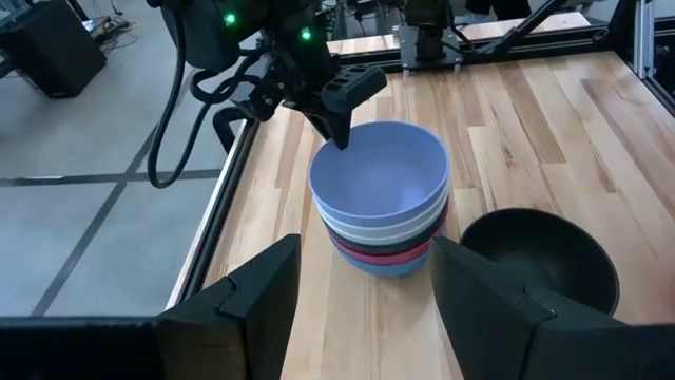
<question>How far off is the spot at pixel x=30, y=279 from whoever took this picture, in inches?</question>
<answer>67.4 inches</answer>
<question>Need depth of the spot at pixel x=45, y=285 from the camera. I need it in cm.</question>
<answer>166.4 centimeters</answer>
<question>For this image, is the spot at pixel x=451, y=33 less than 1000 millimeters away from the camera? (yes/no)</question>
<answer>yes</answer>
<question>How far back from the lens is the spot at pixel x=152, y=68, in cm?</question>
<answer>316.5 centimeters</answer>
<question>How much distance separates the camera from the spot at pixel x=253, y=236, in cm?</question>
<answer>53.1 centimeters</answer>
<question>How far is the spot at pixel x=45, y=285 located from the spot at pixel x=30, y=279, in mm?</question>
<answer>132 millimeters</answer>
